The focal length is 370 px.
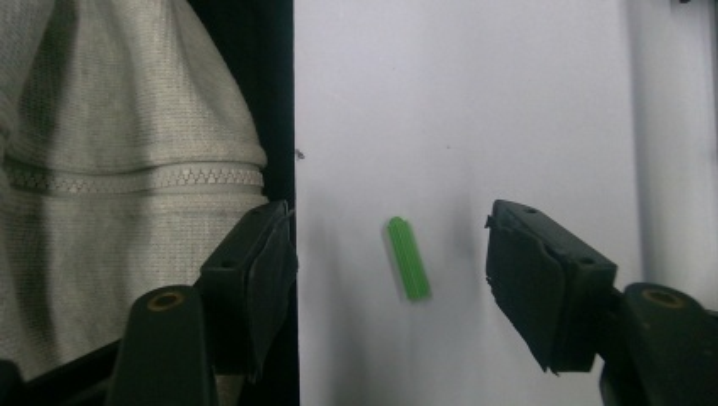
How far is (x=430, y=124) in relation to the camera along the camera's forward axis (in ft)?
0.39

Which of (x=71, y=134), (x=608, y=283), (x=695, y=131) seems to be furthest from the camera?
(x=71, y=134)

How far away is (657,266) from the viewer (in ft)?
0.37

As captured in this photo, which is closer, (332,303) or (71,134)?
(332,303)

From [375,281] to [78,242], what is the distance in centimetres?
11.4

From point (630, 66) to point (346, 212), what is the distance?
101 mm

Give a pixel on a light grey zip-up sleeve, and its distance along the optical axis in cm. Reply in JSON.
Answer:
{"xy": [102, 170], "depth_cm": 14.6}

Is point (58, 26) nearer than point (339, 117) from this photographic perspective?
No

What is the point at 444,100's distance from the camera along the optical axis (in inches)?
4.69

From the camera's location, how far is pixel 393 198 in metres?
0.12

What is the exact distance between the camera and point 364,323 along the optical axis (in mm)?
119

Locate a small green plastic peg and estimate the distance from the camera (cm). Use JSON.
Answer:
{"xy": [408, 257], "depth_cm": 11.4}

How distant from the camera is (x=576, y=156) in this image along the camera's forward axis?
0.12 m

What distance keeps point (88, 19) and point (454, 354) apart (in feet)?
0.65

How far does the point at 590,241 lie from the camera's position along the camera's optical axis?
0.373ft

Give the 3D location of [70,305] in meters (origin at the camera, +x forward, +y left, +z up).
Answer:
(0.138, 0.109, -0.039)

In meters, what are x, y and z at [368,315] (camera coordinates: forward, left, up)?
(0.119, -0.003, -0.036)

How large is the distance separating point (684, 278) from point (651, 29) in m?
0.08

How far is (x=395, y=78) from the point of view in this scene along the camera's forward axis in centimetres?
12.1
